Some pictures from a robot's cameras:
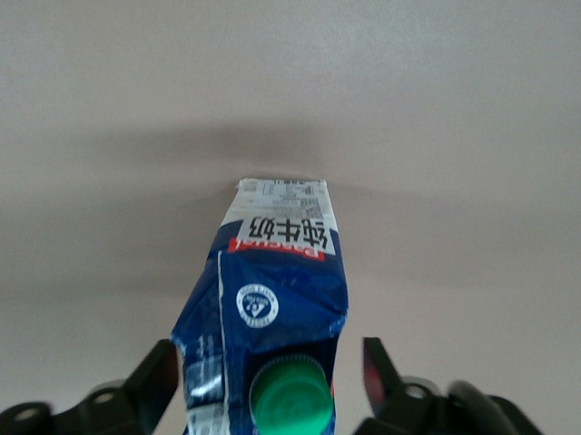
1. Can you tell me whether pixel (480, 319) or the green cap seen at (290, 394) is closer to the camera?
The green cap seen at (290, 394)
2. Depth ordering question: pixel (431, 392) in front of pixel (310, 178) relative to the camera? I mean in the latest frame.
Yes
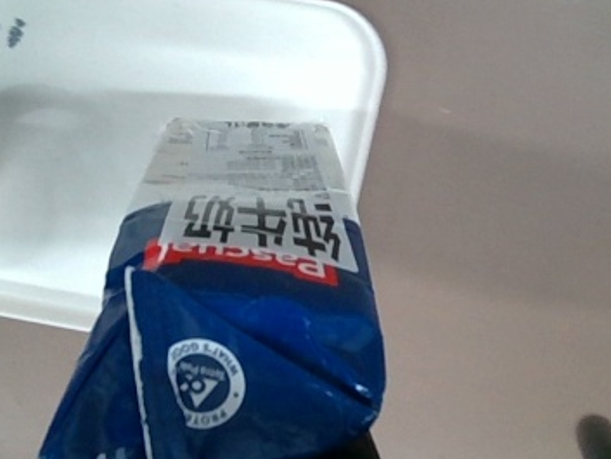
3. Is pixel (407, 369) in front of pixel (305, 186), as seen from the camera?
No
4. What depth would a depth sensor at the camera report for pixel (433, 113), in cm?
35.7 cm
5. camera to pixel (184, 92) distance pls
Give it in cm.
35.2 cm
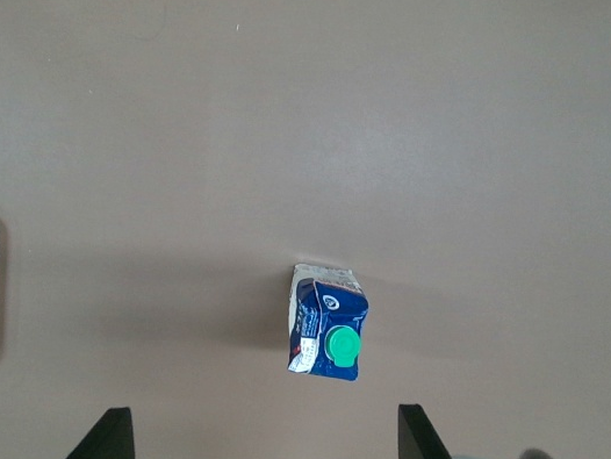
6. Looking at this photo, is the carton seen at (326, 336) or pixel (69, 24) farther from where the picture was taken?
Pixel (69, 24)
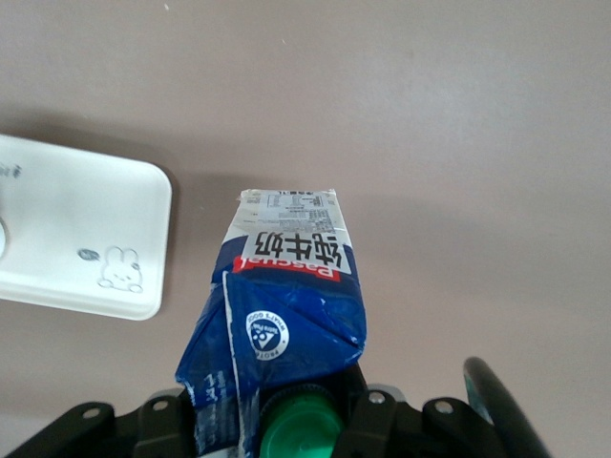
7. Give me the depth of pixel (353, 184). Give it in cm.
47.3 cm
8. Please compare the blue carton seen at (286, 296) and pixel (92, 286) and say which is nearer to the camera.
The blue carton seen at (286, 296)
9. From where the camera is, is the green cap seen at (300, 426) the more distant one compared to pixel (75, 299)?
No
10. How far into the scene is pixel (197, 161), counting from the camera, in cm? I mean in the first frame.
30.2 cm
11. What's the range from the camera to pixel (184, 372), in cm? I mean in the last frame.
11.4 cm
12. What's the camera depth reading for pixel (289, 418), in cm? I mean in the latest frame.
11.1 cm
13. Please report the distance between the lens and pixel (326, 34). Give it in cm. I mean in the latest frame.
42.1 cm
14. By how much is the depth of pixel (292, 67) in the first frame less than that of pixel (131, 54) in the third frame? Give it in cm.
29.7 cm
